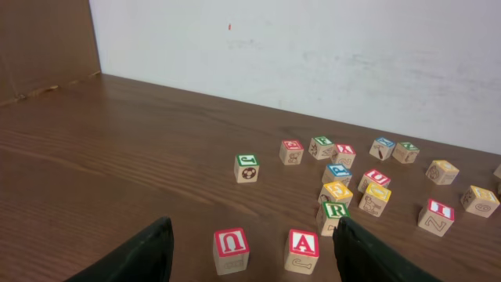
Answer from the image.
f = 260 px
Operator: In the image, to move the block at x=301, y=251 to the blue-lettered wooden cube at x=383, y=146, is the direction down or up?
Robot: up
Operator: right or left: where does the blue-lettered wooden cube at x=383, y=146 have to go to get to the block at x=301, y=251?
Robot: left
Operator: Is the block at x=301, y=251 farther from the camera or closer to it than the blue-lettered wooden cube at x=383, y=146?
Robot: closer
